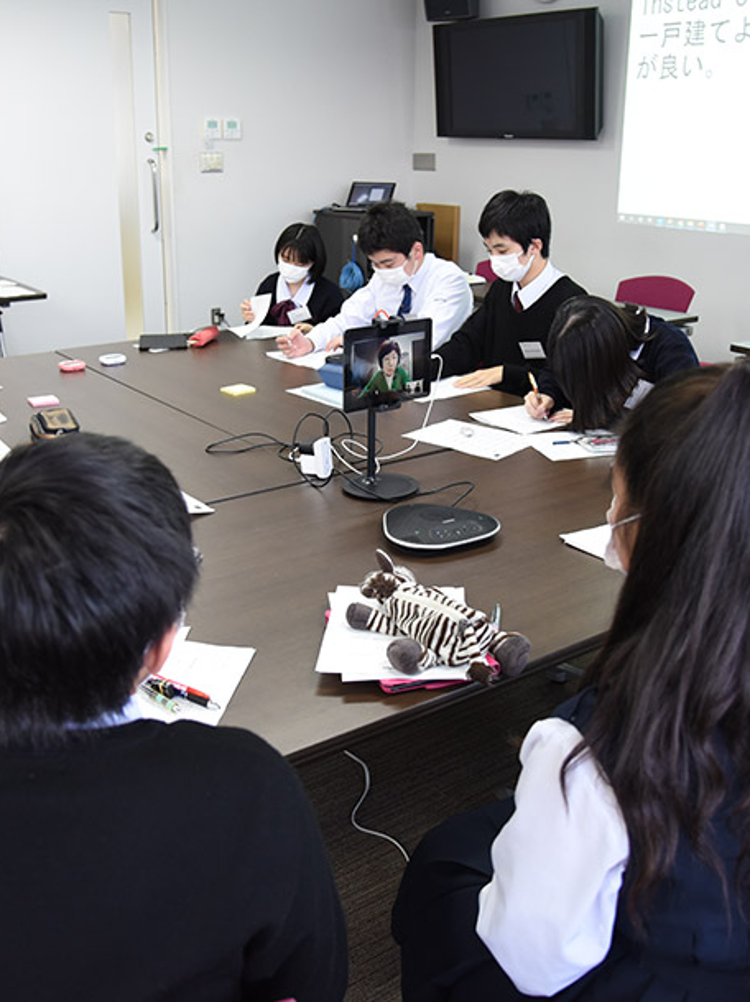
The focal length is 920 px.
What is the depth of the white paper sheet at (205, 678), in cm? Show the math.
Edges: (138, 709), (254, 649)
Physical span across the line of sight ≈ 19.6 cm
Span in pixels = √((254 - 138)² + (709 - 649)²) = 131 px
Distance = focal length × physical span / span in pixels = 920 × 19.6 / 131 = 137.6 cm
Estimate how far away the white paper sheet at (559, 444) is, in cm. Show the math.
Edges: (531, 437), (596, 455)
Physical span across the line of sight ≈ 17.9 cm
Span in pixels = √((596 - 531)² + (455 - 437)²) = 67 px
Distance = focal length × physical span / span in pixels = 920 × 17.9 / 67 = 245.8 cm
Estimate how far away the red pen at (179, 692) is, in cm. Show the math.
Edges: (145, 682), (213, 705)
Physical span across the line of sight ≈ 10.2 cm
Span in pixels = √((213 - 145)² + (705 - 682)²) = 72 px
Distance = focal length × physical span / span in pixels = 920 × 10.2 / 72 = 130.3 cm
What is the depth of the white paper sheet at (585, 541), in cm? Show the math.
Edges: (559, 538), (610, 538)
Physical span across the line of sight ≈ 10.2 cm
Span in pixels = 610 - 559 = 51 px
Distance = focal length × physical span / span in pixels = 920 × 10.2 / 51 = 184.0 cm
